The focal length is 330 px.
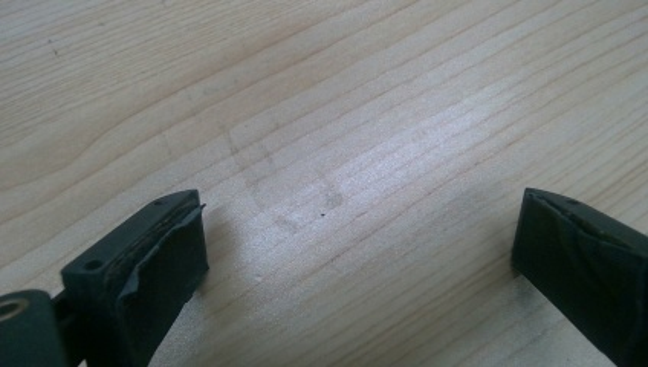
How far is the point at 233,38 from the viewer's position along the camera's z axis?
0.396 ft

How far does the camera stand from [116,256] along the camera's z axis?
0.058 metres

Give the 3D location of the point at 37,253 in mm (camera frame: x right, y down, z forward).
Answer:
(-87, 21, 100)

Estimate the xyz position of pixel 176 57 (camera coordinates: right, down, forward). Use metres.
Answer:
(-0.053, -0.045, 0.119)

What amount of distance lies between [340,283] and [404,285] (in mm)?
19

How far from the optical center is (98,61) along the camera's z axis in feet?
0.388

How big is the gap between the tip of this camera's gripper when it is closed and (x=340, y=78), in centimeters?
4.4

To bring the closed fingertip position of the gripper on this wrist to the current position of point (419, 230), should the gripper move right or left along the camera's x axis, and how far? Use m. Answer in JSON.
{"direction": "right", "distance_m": 0.019}

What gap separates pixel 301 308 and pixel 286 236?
0.021 metres

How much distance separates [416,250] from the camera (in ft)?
0.327

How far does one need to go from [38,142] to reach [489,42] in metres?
0.161

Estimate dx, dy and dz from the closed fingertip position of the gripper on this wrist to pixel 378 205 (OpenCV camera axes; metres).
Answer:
(0.007, 0.000, -0.009)

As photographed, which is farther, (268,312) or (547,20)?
(547,20)

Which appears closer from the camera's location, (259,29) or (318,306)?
(318,306)

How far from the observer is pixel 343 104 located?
0.371ft

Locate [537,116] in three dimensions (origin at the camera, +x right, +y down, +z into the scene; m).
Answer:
(0.073, -0.022, 0.112)

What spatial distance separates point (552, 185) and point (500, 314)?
4.4 centimetres

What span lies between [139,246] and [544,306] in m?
0.107

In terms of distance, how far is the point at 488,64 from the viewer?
0.118 m

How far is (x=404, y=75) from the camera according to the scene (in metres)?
0.116

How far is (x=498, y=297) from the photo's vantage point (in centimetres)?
9.6

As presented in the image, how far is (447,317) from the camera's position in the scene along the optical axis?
94 mm

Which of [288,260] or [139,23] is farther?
[139,23]

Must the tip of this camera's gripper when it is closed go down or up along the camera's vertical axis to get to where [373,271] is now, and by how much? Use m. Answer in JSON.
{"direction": "down", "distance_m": 0.020}
